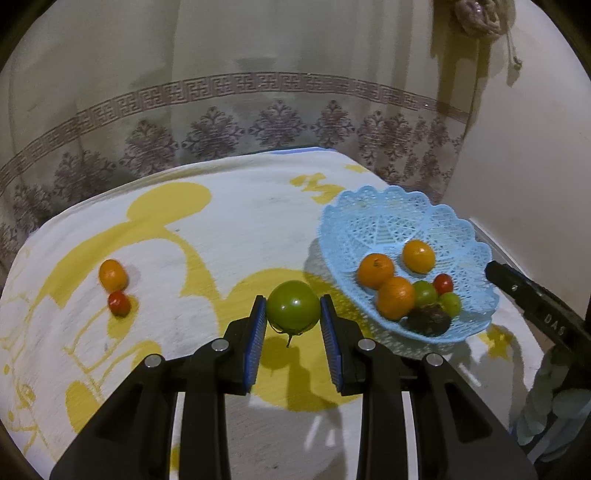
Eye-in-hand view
Operator: After turning this image a quarter turn clockwise, is the small red tomato at (x=119, y=303) below or above the green tomato at (x=293, y=308)?
Robot: above
Operator: If the small red tomato at (x=119, y=303) were in the middle of the frame, which direction, left or right, would the camera turn to put the green tomato at (x=293, y=308) there instead?
Robot: right
Operator: Seen through the front of a slide of this image, which side holds the blue lattice basket at (x=391, y=192), right or left?
Robot: right
